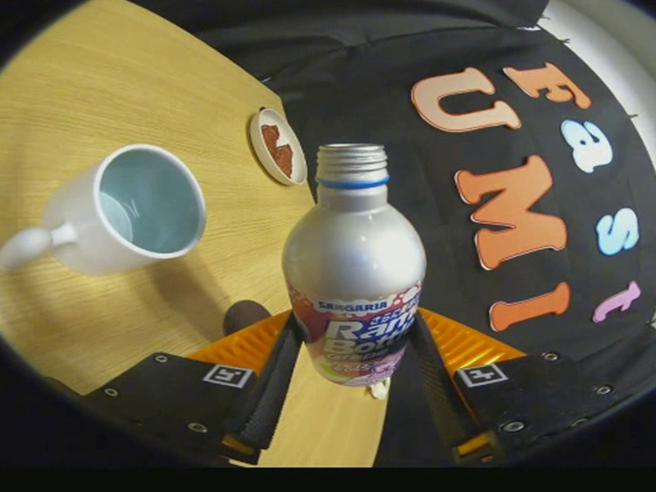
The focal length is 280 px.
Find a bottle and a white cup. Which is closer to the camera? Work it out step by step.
Bottle: pixel (354, 253), depth ~ 10.3 cm
White cup: pixel (140, 216), depth ~ 17.8 cm
Compare the depths: 10.3 < 17.8
Closer: bottle
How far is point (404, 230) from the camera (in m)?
0.11
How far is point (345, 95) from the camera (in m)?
0.76
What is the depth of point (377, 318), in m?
0.11
